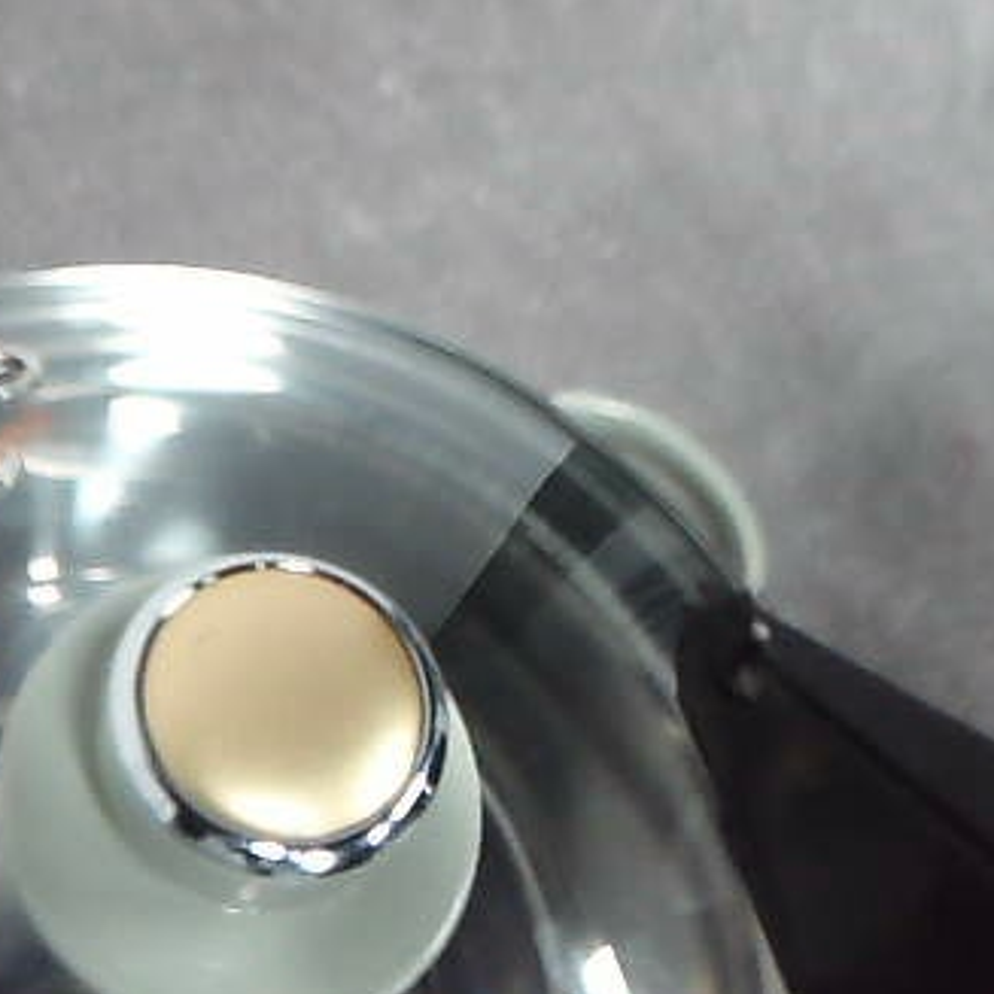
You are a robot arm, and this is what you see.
Follow the gripper's pointing line: does it get within 3.8 centimetres of the lid at (56, 454)? True or false? Answer: False.
if the hand moves 6 centimetres straight ahead, does it still fall short of the lid at (56, 454)
True or false? Answer: True.
